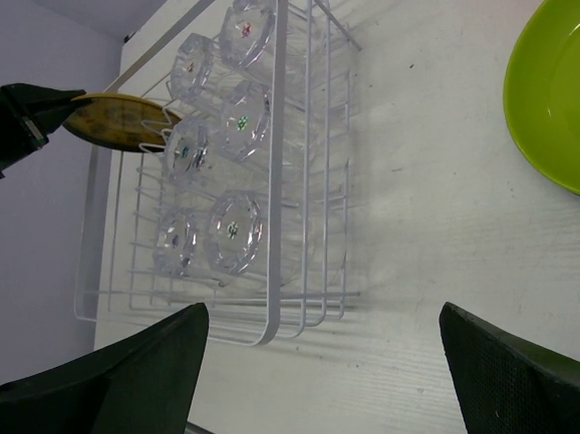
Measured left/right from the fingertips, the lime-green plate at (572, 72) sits 15.3 centimeters right.
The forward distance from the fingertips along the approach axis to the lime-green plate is 15.4 centimeters.
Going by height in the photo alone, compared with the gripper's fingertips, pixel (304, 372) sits lower.
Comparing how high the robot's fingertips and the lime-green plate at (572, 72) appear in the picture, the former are lower.
